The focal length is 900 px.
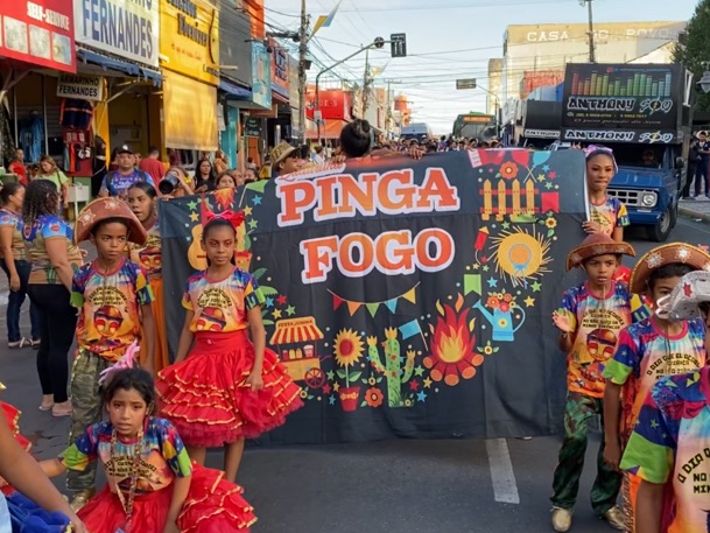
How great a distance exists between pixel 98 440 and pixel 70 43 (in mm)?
13962

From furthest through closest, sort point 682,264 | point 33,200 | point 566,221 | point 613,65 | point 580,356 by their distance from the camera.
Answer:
point 613,65 → point 33,200 → point 566,221 → point 580,356 → point 682,264

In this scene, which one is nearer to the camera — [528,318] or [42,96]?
[528,318]

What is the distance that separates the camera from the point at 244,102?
35.4 m

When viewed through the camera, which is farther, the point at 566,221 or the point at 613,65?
the point at 613,65

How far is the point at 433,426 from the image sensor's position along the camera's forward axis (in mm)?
5753

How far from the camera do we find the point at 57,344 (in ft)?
21.9

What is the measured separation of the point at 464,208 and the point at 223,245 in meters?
1.65

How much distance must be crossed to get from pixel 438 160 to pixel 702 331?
2434 millimetres

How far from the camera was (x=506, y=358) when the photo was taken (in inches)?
225

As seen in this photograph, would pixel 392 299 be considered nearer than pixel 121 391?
No

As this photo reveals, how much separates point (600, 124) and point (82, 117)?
10.8 meters

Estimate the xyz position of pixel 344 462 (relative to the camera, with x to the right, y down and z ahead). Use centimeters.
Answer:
(-7, 128, 588)

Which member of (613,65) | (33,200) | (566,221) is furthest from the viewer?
(613,65)

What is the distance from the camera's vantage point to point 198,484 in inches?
159

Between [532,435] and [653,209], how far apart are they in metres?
11.8

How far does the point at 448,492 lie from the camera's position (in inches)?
208

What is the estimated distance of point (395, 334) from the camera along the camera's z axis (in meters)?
5.80

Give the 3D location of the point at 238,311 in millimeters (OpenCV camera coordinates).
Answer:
(-658, 257, 5079)

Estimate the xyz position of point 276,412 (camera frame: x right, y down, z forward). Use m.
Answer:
(-0.43, 0.80, 4.96)

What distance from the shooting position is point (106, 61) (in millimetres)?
18030

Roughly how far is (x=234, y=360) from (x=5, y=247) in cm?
475

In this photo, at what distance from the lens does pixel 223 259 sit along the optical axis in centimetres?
505
